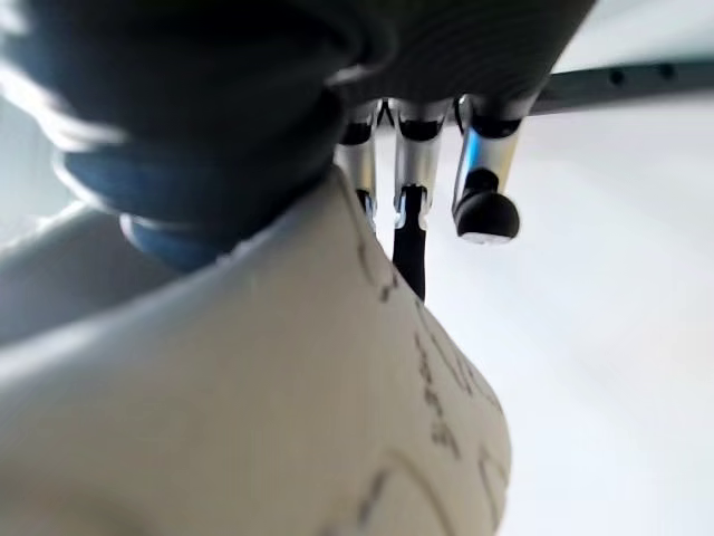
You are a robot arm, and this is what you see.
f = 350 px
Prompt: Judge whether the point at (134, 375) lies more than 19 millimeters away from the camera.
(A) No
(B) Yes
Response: (B) Yes

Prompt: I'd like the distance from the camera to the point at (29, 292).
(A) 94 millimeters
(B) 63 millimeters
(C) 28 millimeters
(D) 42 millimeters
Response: (B) 63 millimeters

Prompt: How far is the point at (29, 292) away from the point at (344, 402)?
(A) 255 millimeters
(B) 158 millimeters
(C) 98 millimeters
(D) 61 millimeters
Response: (D) 61 millimeters

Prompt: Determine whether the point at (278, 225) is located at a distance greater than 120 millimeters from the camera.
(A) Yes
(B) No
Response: (B) No

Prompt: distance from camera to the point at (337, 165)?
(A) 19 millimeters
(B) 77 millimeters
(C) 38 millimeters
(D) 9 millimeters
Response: (B) 77 millimeters

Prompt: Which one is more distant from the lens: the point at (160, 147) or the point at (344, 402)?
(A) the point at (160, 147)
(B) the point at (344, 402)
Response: (B) the point at (344, 402)

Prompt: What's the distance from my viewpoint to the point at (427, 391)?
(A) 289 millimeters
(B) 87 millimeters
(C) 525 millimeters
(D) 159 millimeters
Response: (B) 87 millimeters

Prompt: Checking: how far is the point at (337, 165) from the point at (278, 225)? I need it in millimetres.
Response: 19 millimeters

